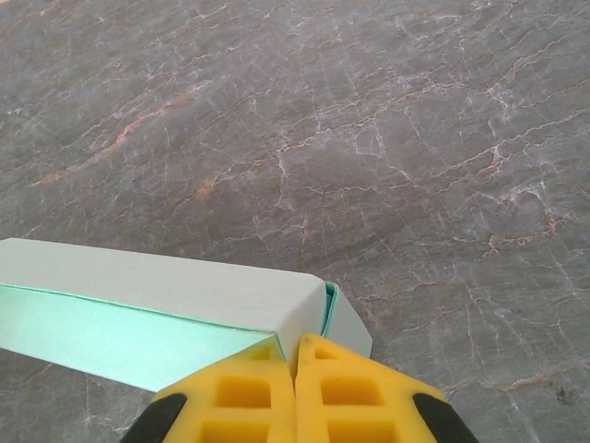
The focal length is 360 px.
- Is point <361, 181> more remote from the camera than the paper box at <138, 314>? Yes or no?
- yes
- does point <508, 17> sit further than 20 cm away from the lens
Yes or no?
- yes
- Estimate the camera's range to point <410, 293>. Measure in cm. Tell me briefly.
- Point <410, 293> is at a depth of 19.8 cm.
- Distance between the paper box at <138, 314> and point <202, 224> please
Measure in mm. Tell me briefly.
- As the crow flies, the paper box at <138, 314> to point <202, 224> is 160 mm.
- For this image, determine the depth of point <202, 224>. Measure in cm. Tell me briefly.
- The estimated depth of point <202, 224> from the camera is 25.6 cm.
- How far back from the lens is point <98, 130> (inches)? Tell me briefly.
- The camera is separated from point <98, 130> by 13.1 in.
